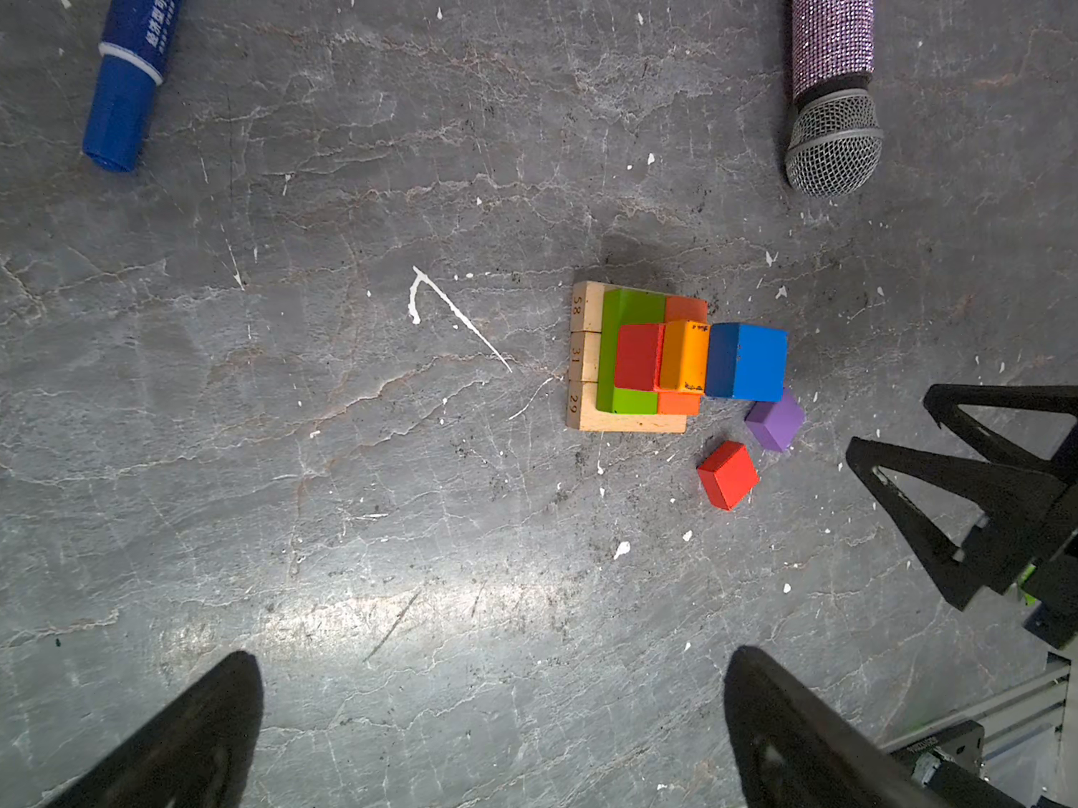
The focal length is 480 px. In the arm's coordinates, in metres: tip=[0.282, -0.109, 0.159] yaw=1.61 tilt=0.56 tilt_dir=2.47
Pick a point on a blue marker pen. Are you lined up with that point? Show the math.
Blue marker pen: pixel (112, 105)
Spot straight below the gripper: (371, 504)
Gap right in the image ≈ -0.091 m
Gap up in the image ≈ 0.146 m
Image right, in the arm's axes = (cos(yaw), sin(yaw)) = (cos(1.61), sin(1.61)) = (-0.039, 0.999)
Image up, in the arm's axes = (-sin(yaw), cos(yaw)) = (-0.999, -0.039)
Move = gap right × image right + gap up × image up = -0.091 × (-0.039, 0.999) + 0.146 × (-0.999, -0.039) = (-0.142, -0.097) m
Target = tip + move = (0.282, -0.109) + (-0.142, -0.097) = (0.140, -0.206) m
Distance to move = √((-0.142)² + (-0.097)²) = 0.172 m
Lined up (within 0.02 m)? 0.172 ≥ 0.02, so no
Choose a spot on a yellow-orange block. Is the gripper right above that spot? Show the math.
Yellow-orange block: pixel (685, 335)
Spot straight below the gripper: (371, 504)
Gap right in the image ≈ 0.122 m
Gap up in the image ≈ 0.074 m
Image right, in the arm's axes = (cos(yaw), sin(yaw)) = (cos(1.61), sin(1.61)) = (-0.039, 0.999)
Image up, in the arm's axes = (-sin(yaw), cos(yaw)) = (-0.999, -0.039)
Move = gap right × image right + gap up × image up = 0.122 × (-0.039, 0.999) + 0.074 × (-0.999, -0.039) = (-0.079, 0.119) m
Target = tip + move = (0.282, -0.109) + (-0.079, 0.119) = (0.203, 0.010) m
Distance to move = √((-0.079)² + 0.119²) = 0.143 m
Lined up (within 0.02 m)? 0.143 ≥ 0.02, so no
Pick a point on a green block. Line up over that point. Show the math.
Green block: pixel (632, 308)
Spot straight below the gripper: (371, 504)
Gap right in the image ≈ 0.129 m
Gap up in the image ≈ 0.090 m
Image right, in the arm's axes = (cos(yaw), sin(yaw)) = (cos(1.61), sin(1.61)) = (-0.039, 0.999)
Image up, in the arm's axes = (-sin(yaw), cos(yaw)) = (-0.999, -0.039)
Move = gap right × image right + gap up × image up = 0.129 × (-0.039, 0.999) + 0.090 × (-0.999, -0.039) = (-0.095, 0.125) m
Target = tip + move = (0.282, -0.109) + (-0.095, 0.125) = (0.187, 0.016) m
Distance to move = √((-0.095)² + 0.125²) = 0.157 m
Lined up before the move (within 0.02 m)? 0.157 ≥ 0.02, so no
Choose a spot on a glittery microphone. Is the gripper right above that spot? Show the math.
Glittery microphone: pixel (837, 138)
Spot straight below the gripper: (371, 504)
Gap right in the image ≈ 0.262 m
Gap up in the image ≈ 0.188 m
Image right, in the arm's axes = (cos(yaw), sin(yaw)) = (cos(1.61), sin(1.61)) = (-0.039, 0.999)
Image up, in the arm's axes = (-sin(yaw), cos(yaw)) = (-0.999, -0.039)
Move = gap right × image right + gap up × image up = 0.262 × (-0.039, 0.999) + 0.188 × (-0.999, -0.039) = (-0.198, 0.254) m
Target = tip + move = (0.282, -0.109) + (-0.198, 0.254) = (0.084, 0.145) m
Distance to move = √((-0.198)² + 0.254²) = 0.322 m
Lined up (within 0.02 m)? 0.322 ≥ 0.02, so no
